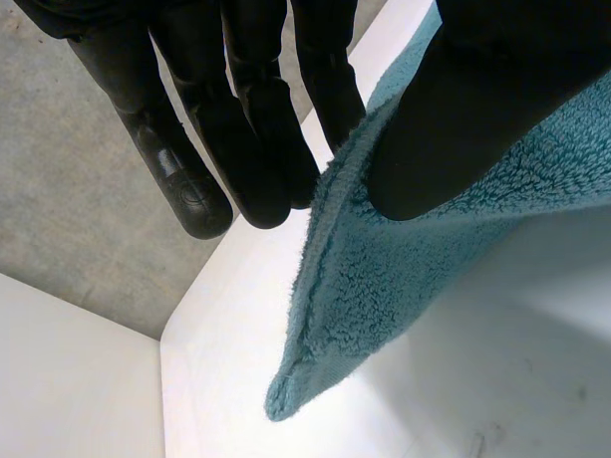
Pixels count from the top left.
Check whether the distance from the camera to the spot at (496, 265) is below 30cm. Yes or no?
Yes.
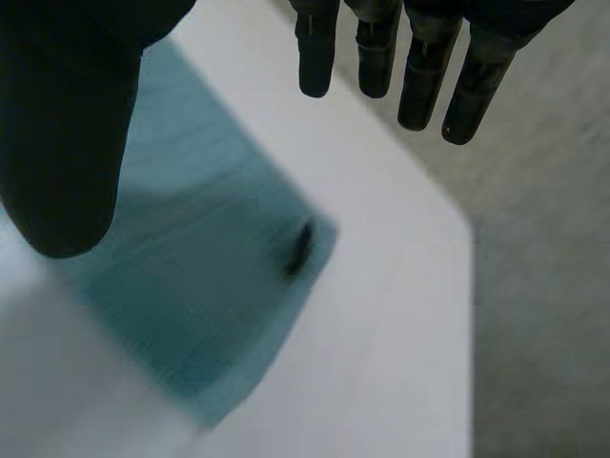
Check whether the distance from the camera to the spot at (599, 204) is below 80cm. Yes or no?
Yes.
